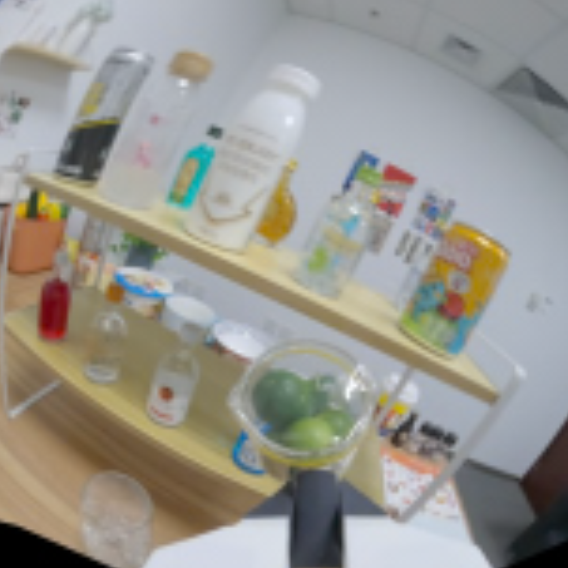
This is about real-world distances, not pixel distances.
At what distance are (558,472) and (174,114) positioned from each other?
10.164 ft

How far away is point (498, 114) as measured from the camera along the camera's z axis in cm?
165.8

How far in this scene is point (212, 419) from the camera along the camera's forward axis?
306 mm

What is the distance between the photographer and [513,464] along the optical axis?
1.965 metres

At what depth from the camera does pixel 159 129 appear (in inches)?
8.95

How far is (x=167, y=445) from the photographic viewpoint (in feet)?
0.806

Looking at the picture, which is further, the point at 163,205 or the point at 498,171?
the point at 498,171

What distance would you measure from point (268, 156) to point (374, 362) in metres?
2.033

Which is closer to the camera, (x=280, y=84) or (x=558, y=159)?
(x=280, y=84)

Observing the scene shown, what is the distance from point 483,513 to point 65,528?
2.317 metres

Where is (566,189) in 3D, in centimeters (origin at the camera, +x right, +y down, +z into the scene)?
(200.0, -78.5, 163.2)

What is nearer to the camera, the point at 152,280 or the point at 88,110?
the point at 88,110

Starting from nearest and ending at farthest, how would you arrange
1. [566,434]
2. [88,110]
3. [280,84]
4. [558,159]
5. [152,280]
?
1. [280,84]
2. [88,110]
3. [152,280]
4. [558,159]
5. [566,434]

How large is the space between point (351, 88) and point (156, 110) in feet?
6.658

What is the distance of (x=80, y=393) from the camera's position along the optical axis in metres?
0.256

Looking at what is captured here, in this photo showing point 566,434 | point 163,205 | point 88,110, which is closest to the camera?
point 88,110

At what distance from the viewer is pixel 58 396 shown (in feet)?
1.310

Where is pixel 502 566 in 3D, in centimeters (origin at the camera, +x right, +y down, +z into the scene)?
(120.0, 153.0, 96.0)

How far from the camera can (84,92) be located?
87.4cm

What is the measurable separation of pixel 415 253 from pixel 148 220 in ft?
6.291

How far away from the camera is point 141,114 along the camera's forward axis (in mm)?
220

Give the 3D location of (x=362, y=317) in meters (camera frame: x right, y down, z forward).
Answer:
(0.054, 0.022, 0.218)

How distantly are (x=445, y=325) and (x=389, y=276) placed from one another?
6.044ft
